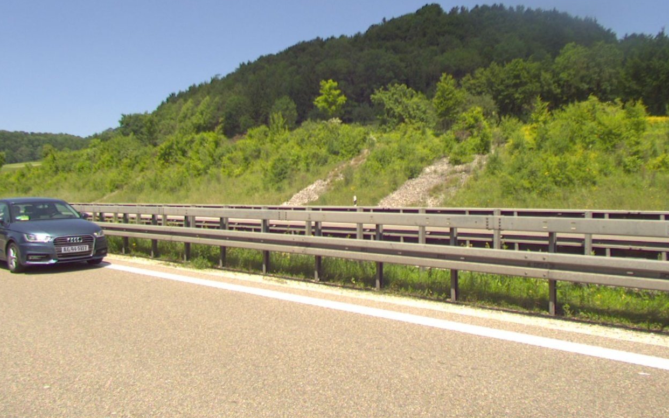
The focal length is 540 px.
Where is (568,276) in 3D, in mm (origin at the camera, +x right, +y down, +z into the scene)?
(2662, 744, 6217)

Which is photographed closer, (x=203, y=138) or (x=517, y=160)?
(x=517, y=160)

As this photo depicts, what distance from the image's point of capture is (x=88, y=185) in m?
69.9

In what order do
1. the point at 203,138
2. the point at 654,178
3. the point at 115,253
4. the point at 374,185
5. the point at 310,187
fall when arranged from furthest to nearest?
the point at 203,138 > the point at 310,187 > the point at 374,185 > the point at 654,178 > the point at 115,253

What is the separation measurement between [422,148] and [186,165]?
29248mm

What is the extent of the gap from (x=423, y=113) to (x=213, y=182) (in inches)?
1095

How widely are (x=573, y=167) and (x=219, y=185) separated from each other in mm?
32802

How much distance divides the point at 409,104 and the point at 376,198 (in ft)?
105

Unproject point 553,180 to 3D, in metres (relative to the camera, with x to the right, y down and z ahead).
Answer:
(12.07, -1.53, 29.75)

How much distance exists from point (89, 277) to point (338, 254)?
456 cm

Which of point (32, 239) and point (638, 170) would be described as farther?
point (638, 170)

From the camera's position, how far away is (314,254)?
879cm

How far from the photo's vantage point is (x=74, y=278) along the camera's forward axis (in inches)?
370

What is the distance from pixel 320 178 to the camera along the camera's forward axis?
44.8 m

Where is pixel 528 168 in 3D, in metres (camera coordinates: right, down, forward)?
(11.42, -2.33, 31.78)

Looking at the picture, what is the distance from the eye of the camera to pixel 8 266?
10.3 meters

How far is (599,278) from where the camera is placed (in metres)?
5.96

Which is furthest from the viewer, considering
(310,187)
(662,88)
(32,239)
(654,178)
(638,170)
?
(662,88)

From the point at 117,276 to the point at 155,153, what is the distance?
63.9 meters

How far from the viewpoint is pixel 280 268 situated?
397 inches

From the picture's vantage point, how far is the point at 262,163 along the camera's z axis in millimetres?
51595

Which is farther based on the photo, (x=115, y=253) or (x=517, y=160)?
(x=517, y=160)

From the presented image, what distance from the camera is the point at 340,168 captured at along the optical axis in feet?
151
